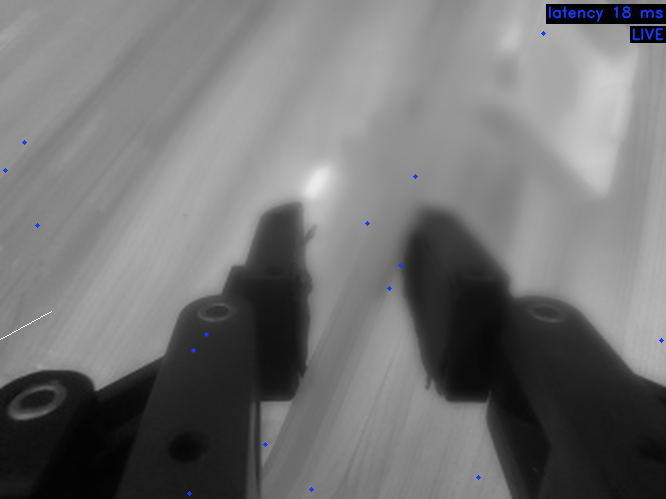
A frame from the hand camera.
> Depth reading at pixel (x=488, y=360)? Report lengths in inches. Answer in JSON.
{"answer_in": 3.3}
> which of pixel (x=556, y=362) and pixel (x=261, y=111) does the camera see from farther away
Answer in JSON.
{"answer": "pixel (x=261, y=111)"}
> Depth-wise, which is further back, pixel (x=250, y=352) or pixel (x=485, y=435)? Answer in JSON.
{"answer": "pixel (x=485, y=435)"}
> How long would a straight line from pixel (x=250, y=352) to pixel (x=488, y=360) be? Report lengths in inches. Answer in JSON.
{"answer_in": 1.7}
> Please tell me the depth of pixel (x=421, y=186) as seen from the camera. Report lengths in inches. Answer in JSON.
{"answer_in": 4.1}
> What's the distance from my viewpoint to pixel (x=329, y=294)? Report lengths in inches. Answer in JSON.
{"answer_in": 7.3}
